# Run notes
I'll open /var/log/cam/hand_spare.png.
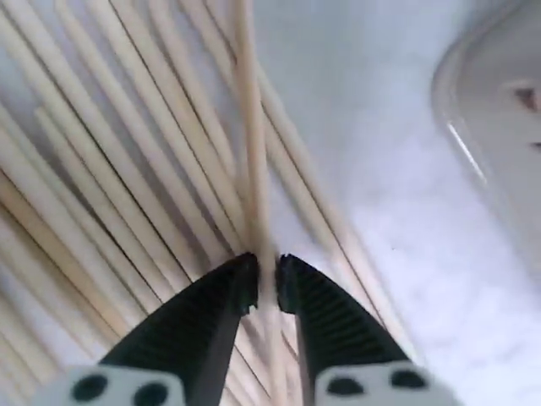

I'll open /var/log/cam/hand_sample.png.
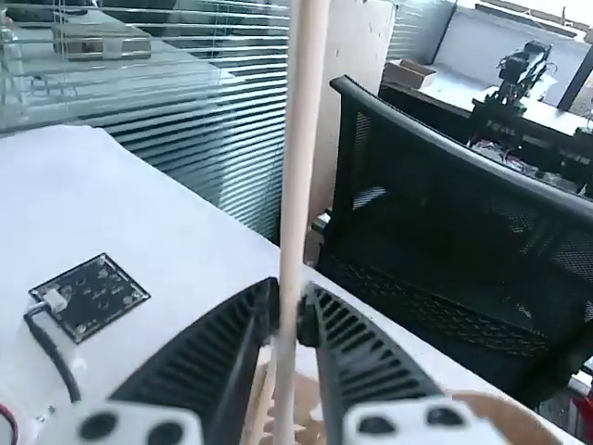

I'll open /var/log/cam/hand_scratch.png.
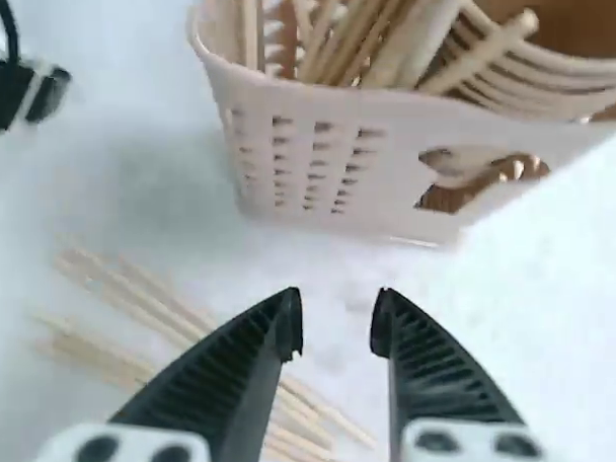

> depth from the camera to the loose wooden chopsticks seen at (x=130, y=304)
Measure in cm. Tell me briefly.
About 25.3 cm.
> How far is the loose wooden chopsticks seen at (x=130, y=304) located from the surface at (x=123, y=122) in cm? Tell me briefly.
11.2 cm
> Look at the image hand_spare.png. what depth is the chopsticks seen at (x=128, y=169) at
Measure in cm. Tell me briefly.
Estimated at 12.3 cm.
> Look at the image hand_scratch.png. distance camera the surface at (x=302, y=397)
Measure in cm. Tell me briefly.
Around 25.3 cm.
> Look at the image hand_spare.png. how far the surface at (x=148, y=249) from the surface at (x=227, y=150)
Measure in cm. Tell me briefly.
It comes to 4.3 cm.
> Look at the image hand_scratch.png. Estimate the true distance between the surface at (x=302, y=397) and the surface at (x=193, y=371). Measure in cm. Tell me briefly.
My estimate is 17.1 cm.
